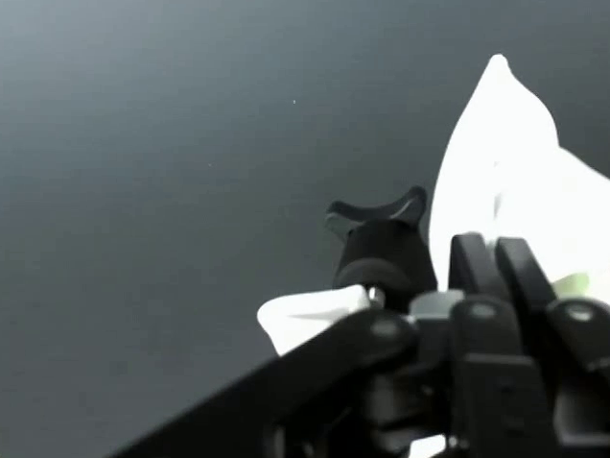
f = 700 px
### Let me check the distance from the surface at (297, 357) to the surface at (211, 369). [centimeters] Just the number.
43.2

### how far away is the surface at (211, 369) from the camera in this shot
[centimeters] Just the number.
53.2

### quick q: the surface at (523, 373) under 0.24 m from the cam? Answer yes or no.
yes

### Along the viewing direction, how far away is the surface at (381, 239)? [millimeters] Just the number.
207

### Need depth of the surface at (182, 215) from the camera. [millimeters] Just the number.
482

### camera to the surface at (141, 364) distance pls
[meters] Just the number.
0.544

